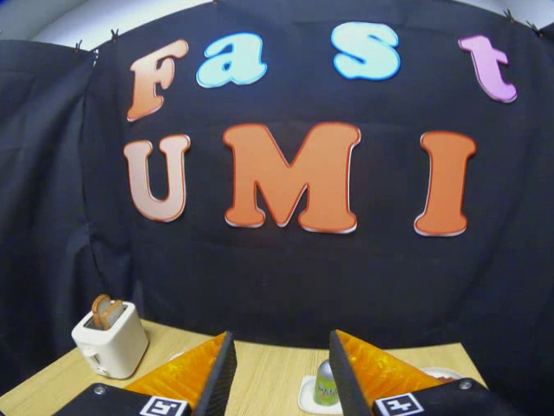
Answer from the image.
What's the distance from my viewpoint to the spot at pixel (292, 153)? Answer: roughly 65.9 centimeters
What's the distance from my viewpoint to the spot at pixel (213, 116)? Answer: roughly 70.0 centimeters
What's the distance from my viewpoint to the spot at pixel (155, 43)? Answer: roughly 71.3 centimeters
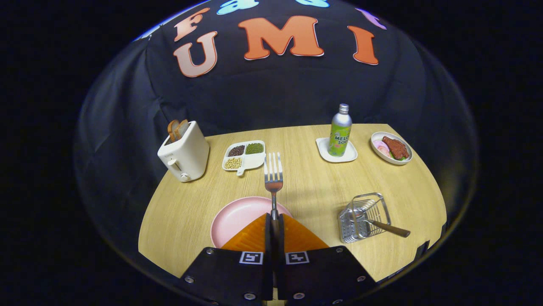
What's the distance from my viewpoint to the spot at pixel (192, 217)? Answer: roughly 33.0 centimeters
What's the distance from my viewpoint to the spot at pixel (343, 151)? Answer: roughly 41.8 centimeters
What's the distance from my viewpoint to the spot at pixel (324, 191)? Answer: roughly 35.2 centimeters
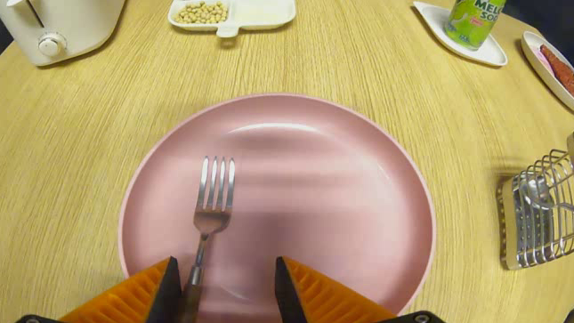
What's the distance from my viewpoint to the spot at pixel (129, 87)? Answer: roughly 25.3 centimeters
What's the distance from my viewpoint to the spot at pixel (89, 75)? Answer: roughly 25.9 centimeters
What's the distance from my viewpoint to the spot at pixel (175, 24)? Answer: roughly 28.1 centimeters
